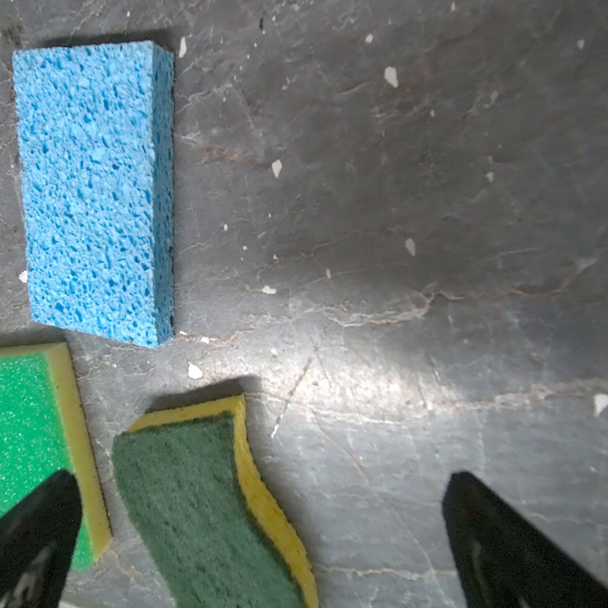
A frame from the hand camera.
If you stood opposite the camera facing the lens, which side is the bottom scourer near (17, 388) on, right or left? right
Measuring distance in pixels from the image's bottom edge, which of the light blue sponge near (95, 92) or the bottom scourer is farther? the light blue sponge
When laying out callouts, which side of the light blue sponge, right or left, is farther from the gripper? left
Drag the light blue sponge horizontally toward the nearest side edge of the frame. Which of its sides is at the back, right or left? right
